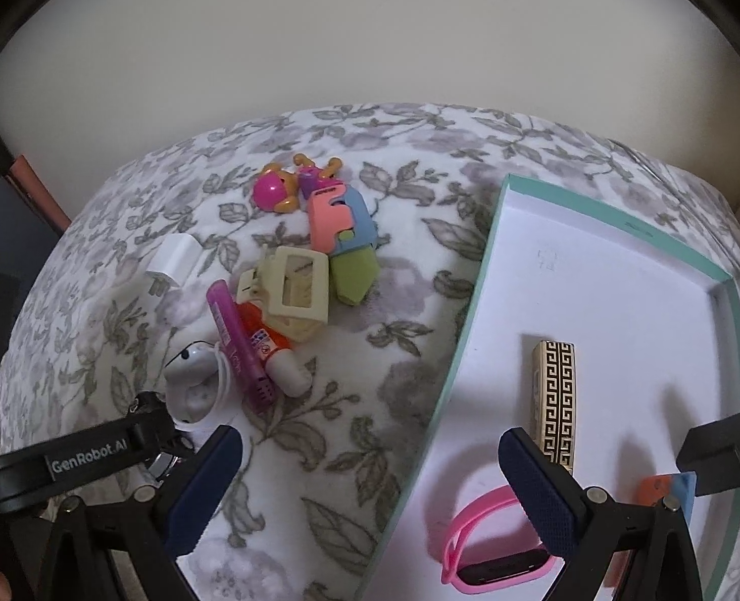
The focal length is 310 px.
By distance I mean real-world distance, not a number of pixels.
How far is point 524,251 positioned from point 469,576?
19.4 centimetres

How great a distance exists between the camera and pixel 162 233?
29.5 centimetres

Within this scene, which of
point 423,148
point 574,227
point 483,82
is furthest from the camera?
point 483,82

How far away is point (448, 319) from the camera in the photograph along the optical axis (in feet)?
0.586

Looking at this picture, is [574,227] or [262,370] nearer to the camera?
[262,370]

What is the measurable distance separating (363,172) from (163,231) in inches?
9.28

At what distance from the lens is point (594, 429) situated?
125 mm

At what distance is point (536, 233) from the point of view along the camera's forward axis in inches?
7.84

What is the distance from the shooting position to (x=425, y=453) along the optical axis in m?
0.119

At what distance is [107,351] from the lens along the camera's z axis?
0.714ft

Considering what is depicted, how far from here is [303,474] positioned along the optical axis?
0.469 feet

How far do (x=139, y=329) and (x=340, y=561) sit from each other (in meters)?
0.246

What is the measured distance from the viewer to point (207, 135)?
0.449 meters

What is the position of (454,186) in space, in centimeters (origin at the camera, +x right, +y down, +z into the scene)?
(7.0, -9.7, 24.3)

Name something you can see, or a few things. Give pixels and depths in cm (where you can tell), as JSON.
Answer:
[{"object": "teal-edged tray", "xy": [463, 330]}, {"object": "black charger plug", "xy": [716, 459]}, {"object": "pink smartwatch", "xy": [494, 542], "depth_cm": 10.6}]

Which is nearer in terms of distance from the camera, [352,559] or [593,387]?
[352,559]

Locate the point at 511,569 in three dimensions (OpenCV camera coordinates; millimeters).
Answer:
(63, 114, 86)

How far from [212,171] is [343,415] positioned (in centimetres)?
35.9
